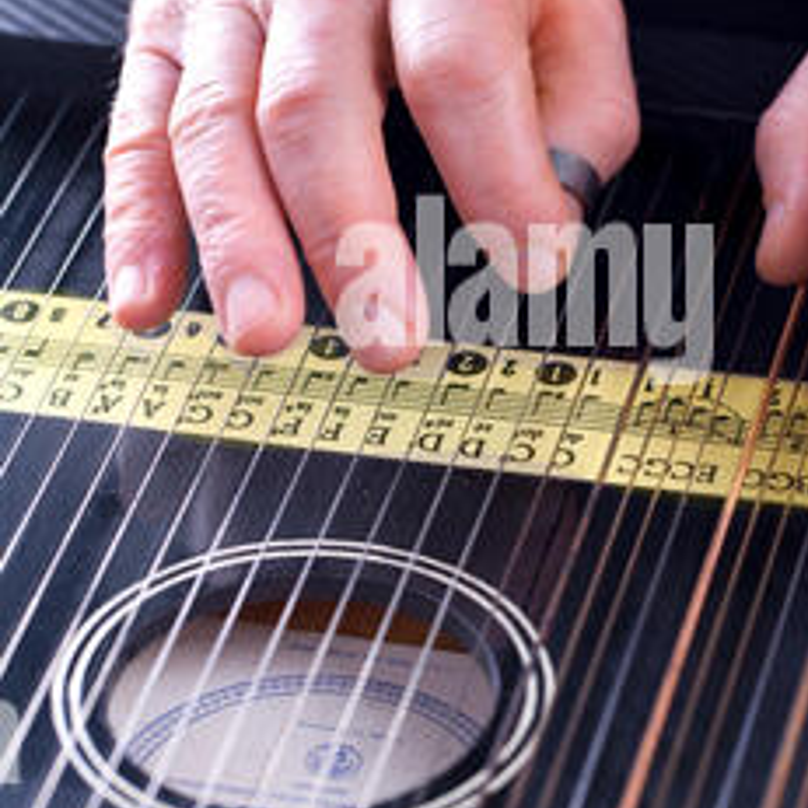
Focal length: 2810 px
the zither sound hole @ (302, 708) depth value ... 61.4 centimetres.
